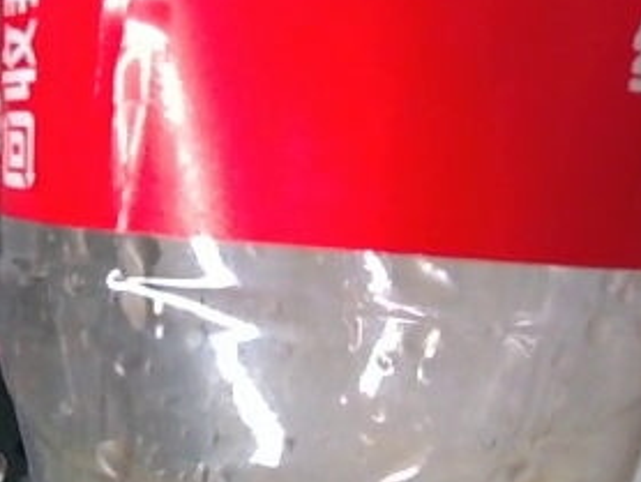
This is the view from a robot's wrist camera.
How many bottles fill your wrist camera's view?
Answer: One bottle
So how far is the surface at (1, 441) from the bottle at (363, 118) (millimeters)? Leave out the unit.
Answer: 330
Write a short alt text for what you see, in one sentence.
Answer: Close-up of a clear plastic bottle with a shiny red label and partial white lettering.
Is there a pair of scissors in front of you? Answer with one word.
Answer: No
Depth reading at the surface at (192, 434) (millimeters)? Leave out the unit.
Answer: 62
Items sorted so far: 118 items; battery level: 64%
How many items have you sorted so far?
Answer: 118 items
